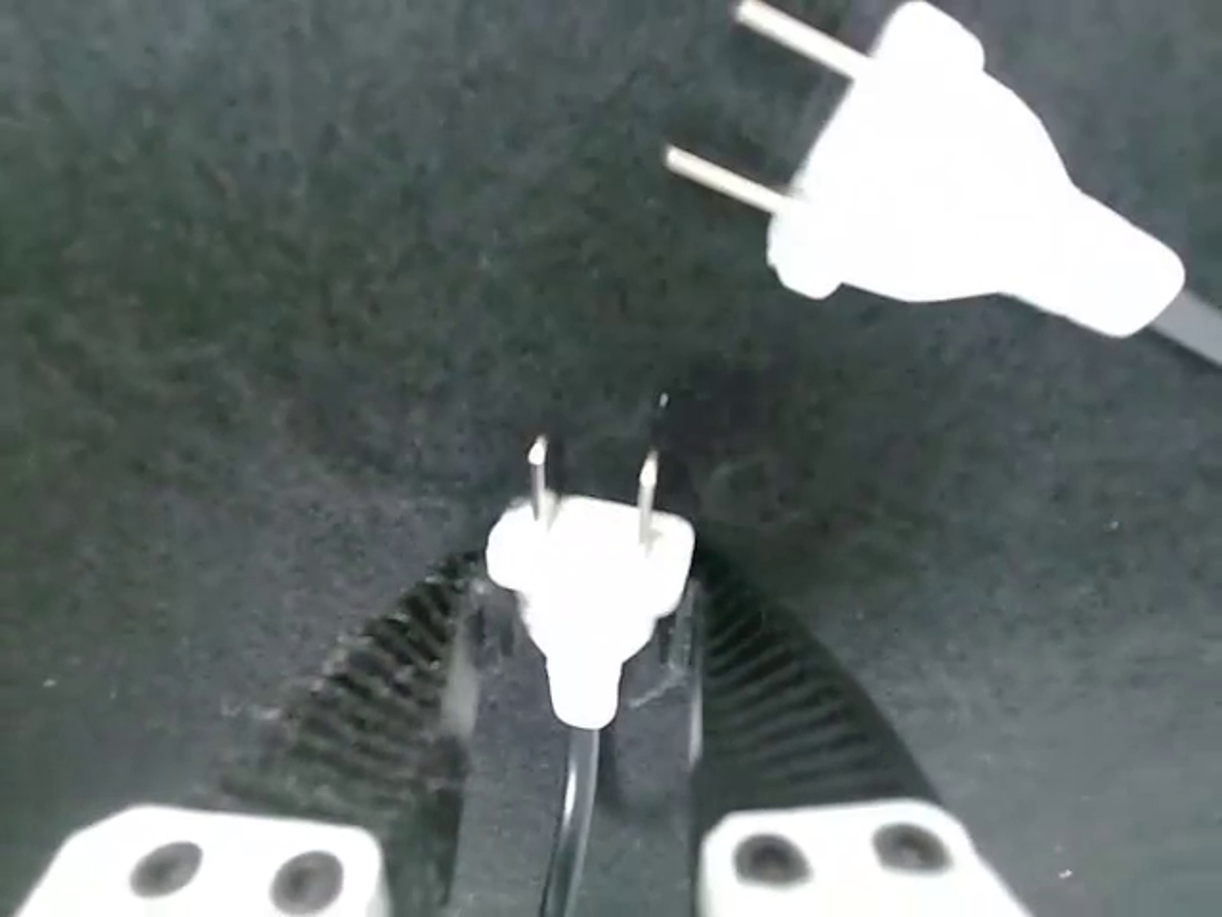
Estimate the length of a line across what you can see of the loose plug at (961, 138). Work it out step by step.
True size ≈ 2.2 cm
Edge pixels: (935, 301), (978, 41)
Size in the image = sqrt((978 - 935)^2 + (301 - 41)^2) = 264 px
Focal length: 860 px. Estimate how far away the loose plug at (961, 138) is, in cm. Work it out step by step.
Depth = focal length * true size / size in the image = 860 * 2.2 / 264 = 7.2 cm
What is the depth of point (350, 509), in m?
0.101
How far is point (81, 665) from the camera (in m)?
0.118
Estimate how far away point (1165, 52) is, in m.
0.071
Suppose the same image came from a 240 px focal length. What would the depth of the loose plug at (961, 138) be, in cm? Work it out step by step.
Depth = focal length * true size / size in the image = 240 * 2.2 / 264 = 2.0 cm
